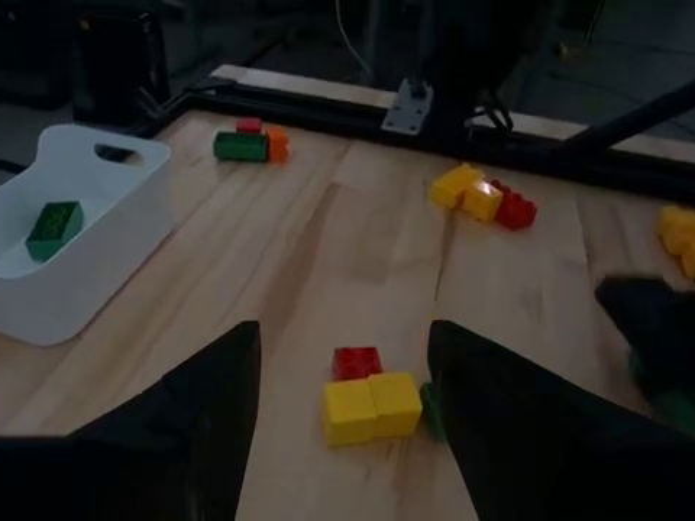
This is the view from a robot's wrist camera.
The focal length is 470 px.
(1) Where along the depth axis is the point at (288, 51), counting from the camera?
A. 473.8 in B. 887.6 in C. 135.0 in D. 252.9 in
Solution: C
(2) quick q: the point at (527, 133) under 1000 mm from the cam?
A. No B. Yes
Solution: B
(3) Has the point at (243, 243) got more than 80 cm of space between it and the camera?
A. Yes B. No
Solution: B
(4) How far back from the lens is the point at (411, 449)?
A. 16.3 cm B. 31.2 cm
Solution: B
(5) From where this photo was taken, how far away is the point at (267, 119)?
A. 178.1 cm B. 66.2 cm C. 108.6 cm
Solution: B
